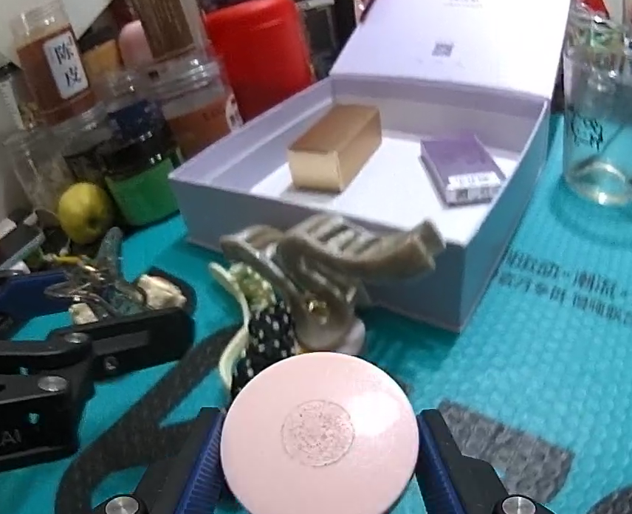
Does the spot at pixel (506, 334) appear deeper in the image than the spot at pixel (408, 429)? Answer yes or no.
yes
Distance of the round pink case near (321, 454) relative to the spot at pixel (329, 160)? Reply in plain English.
I get 271 mm.
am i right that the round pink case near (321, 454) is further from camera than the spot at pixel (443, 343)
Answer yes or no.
no
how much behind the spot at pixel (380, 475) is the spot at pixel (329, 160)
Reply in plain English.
The spot at pixel (329, 160) is 248 mm farther back.
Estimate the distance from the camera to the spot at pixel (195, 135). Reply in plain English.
Roughly 399 mm.
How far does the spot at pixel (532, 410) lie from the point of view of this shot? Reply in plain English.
The camera is 188 mm from the spot at pixel (532, 410).
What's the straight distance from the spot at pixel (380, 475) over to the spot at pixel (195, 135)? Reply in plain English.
Roughly 367 mm in a straight line.
